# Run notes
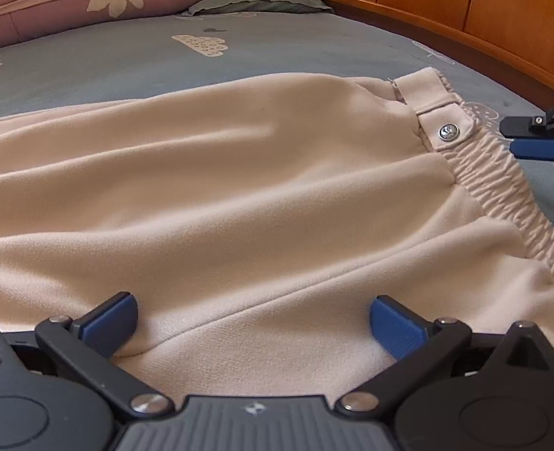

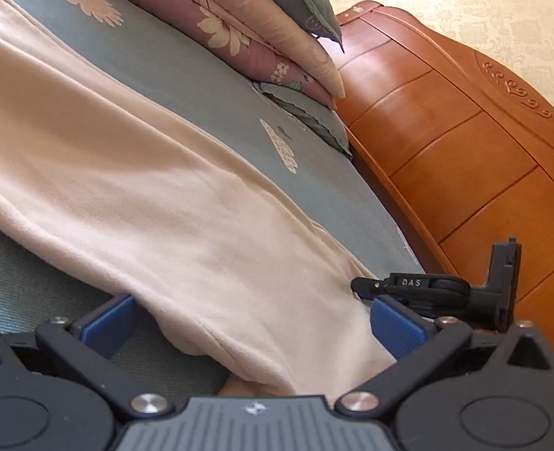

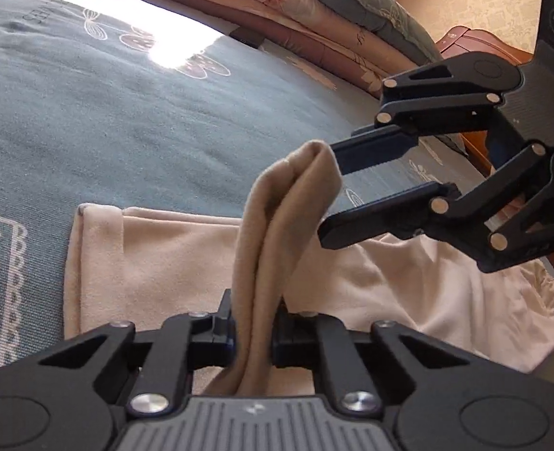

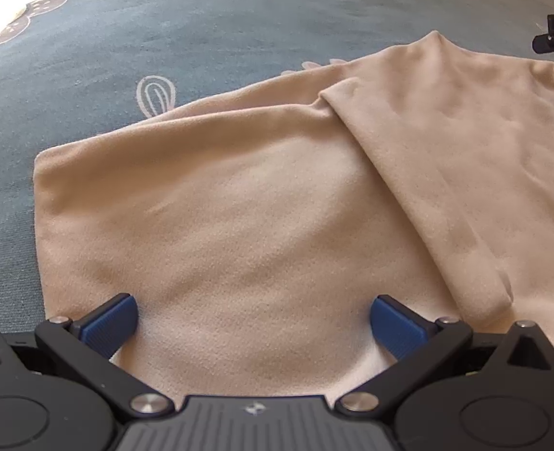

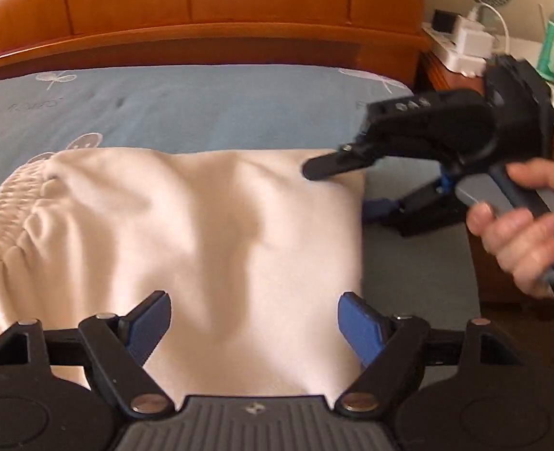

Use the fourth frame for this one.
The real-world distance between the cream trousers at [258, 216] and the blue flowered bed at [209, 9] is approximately 26 centimeters.
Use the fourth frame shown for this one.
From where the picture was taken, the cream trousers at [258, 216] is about 16 centimeters away.
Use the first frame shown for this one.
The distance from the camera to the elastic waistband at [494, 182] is 21 centimeters.
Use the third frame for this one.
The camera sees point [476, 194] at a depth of 12 centimeters.
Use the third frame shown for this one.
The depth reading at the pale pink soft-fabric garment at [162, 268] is 18 centimeters.
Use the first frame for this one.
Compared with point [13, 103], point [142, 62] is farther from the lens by 10 centimeters.
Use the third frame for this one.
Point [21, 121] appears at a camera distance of 20 centimeters.
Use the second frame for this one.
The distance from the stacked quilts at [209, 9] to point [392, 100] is 70 centimeters.
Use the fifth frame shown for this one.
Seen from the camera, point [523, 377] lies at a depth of 6 centimeters.
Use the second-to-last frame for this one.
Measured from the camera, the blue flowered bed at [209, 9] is 30 centimeters away.
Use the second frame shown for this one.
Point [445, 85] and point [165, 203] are 114 centimeters apart.
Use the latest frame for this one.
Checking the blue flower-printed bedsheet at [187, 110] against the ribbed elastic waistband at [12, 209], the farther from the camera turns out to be the blue flower-printed bedsheet.
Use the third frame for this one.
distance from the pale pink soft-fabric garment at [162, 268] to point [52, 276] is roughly 6 centimeters
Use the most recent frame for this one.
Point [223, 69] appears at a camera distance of 52 centimeters.
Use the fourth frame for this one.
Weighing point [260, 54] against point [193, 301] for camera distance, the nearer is point [193, 301].
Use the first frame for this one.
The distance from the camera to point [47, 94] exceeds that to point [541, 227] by 11 centimeters.
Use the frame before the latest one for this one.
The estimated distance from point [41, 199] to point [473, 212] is 24 centimeters.
